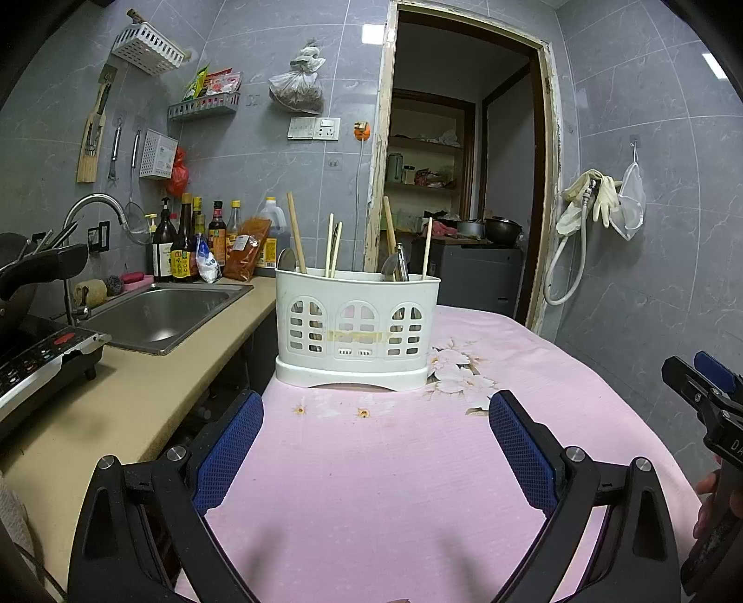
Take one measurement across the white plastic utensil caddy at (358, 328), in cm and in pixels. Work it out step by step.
True size ≈ 17.3 cm
Edges: (277, 326), (430, 331)
Size in the image = √((430 − 277)² + (331 − 326)²) = 153 px
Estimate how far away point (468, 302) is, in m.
1.398
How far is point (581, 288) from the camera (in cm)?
91.0
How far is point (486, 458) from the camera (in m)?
0.212
